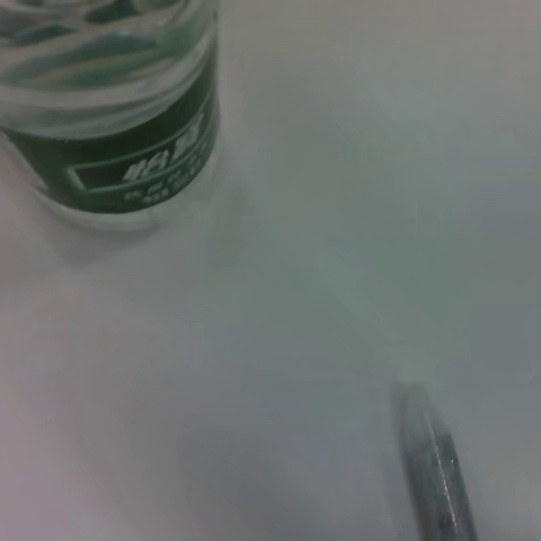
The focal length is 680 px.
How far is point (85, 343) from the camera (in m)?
0.209
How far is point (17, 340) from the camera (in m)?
0.207
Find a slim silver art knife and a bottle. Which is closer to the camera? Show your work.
Slim silver art knife: pixel (434, 475), depth: about 21.2 cm
Bottle: pixel (103, 113), depth: about 13.8 cm
Comparison: 13.8 < 21.2
Closer: bottle
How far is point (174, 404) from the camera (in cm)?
20.9
